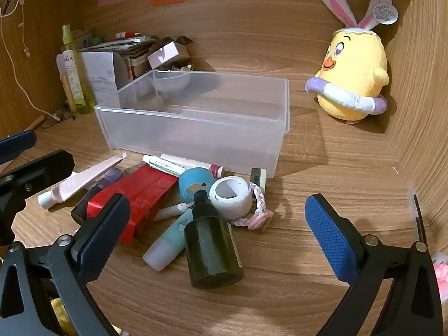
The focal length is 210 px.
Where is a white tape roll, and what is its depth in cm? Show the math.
Position in the image: (231, 194)
Edges: (213, 206), (250, 188)
Size in the image = sqrt((250 - 213)**2 + (206 - 188)**2) = 41 px
Physical size ~ 3.7 cm
Depth = focal length * physical size / size in the image = 210 * 3.7 / 41 = 19.0 cm
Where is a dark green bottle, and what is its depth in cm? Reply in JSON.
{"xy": [214, 263], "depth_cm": 12.4}
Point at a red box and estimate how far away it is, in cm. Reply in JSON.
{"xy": [148, 185], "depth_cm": 21.0}
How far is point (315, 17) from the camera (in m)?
0.352
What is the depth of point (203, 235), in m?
0.144
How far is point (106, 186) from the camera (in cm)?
20.1
